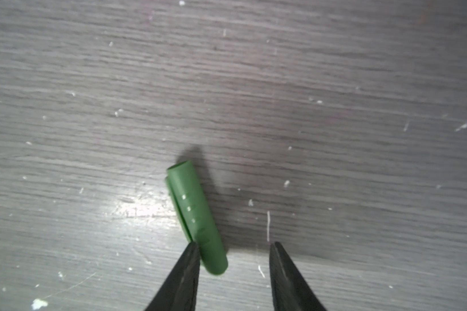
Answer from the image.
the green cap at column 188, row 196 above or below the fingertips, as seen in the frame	Above
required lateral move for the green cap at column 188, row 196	Left
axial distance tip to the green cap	1 cm
